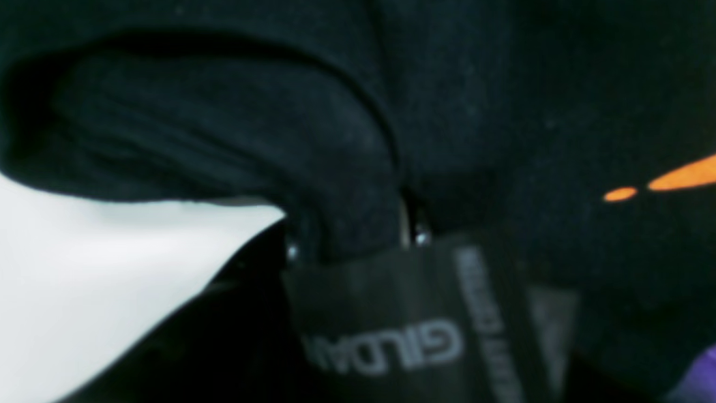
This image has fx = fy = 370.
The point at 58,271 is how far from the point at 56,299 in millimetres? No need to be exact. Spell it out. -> Ten millimetres
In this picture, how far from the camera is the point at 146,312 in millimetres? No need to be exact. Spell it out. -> One hundred seventeen millimetres
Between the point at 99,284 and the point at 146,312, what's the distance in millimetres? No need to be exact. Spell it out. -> Seventeen millimetres
